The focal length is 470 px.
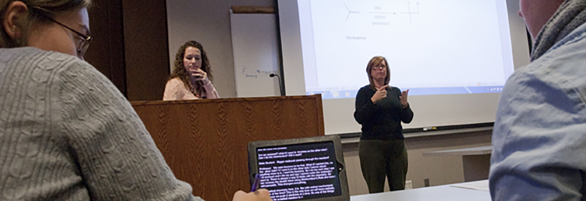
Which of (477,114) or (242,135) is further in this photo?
(477,114)

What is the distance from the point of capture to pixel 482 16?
13.6ft

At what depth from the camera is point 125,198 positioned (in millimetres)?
648

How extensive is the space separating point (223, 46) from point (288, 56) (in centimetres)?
57

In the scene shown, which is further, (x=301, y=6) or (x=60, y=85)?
(x=301, y=6)

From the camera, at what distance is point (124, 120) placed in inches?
26.6

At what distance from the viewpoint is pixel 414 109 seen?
388cm

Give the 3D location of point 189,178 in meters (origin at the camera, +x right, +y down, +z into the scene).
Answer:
(-0.42, 0.32, 1.96)

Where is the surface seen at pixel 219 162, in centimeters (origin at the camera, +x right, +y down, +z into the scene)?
(-30, 26, 201)

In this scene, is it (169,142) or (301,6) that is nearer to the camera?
(169,142)

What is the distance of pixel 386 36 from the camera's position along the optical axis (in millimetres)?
3813

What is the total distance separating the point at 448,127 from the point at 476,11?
3.55ft

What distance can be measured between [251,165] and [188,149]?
929mm

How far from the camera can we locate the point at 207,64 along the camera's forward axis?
3258 millimetres

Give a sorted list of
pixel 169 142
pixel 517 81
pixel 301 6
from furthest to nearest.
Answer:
pixel 301 6 → pixel 169 142 → pixel 517 81

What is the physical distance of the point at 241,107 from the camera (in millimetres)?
2064

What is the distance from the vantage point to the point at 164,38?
4.24 m

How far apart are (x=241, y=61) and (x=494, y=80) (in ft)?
7.48

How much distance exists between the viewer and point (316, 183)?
113 cm

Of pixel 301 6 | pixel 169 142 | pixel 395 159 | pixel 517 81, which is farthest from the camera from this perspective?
pixel 301 6

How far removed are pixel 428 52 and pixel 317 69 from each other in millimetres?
998

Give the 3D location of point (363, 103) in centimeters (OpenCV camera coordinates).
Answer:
(47, 2, 312)

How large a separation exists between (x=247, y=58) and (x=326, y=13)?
723mm
